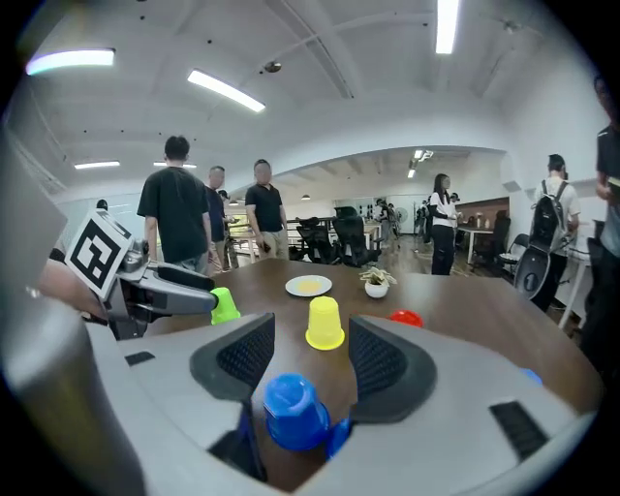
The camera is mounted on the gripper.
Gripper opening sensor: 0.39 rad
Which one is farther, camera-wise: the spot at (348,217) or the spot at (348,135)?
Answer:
spot at (348,135)
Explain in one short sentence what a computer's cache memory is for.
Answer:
Cache memory keeps frequently used data close to the processor so it can be reached faster.
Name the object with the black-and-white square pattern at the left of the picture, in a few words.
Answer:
A square fiducial marker tag.
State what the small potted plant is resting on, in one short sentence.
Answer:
The small potted plant is on the brown table.
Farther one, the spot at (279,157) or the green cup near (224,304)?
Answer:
spot at (279,157)
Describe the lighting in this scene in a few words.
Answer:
Bright, from white ceiling lights.
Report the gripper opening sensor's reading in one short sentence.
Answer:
The gripper opening sensor reads 0.39 rad.
